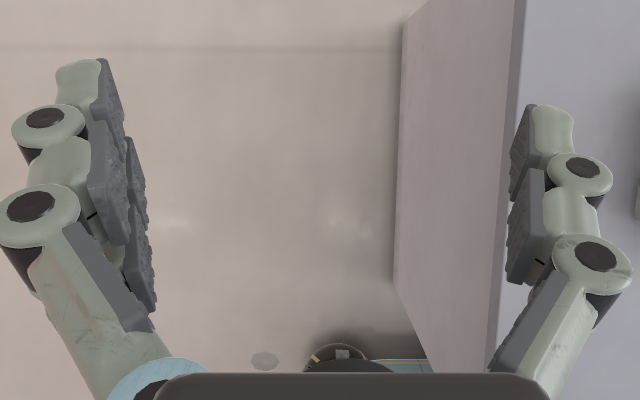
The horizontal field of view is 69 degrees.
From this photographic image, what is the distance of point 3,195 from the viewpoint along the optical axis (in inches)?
46.12

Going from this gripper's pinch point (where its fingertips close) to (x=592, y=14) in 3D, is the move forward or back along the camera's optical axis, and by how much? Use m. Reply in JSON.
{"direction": "forward", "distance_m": 0.239}

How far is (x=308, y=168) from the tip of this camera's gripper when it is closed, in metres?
1.028

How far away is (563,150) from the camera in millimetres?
122

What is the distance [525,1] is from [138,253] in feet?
1.263

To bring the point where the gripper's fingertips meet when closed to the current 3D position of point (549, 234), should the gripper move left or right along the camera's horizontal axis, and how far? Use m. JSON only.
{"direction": "right", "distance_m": 0.048}

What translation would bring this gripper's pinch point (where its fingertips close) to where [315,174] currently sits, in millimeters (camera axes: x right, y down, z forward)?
(-13, -42, 1030)

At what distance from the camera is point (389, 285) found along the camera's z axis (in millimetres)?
1237

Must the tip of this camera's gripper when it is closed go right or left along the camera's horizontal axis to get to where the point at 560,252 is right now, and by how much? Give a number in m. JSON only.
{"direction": "right", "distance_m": 0.048}

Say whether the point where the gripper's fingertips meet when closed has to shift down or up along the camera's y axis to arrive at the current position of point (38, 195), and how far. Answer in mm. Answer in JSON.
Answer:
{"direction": "down", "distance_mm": 22}

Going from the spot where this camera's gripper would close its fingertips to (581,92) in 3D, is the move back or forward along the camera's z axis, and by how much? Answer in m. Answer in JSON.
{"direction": "forward", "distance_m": 0.252}

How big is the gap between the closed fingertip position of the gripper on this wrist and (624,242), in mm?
397

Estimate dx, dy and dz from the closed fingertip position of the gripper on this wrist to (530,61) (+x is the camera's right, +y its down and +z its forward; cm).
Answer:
(17.4, -9.3, 24.6)

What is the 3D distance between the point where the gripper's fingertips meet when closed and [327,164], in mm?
1027

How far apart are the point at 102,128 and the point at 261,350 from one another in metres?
1.245

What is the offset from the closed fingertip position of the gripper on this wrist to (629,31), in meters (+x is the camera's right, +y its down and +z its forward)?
(0.255, -0.117, 0.242)

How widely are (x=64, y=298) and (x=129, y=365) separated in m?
0.017

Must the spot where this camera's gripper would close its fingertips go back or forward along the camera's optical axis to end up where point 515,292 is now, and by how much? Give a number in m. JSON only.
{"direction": "forward", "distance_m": 0.287}

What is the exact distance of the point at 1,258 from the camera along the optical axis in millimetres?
1204

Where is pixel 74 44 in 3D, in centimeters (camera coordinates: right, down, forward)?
(-57.9, -36.7, 110.2)
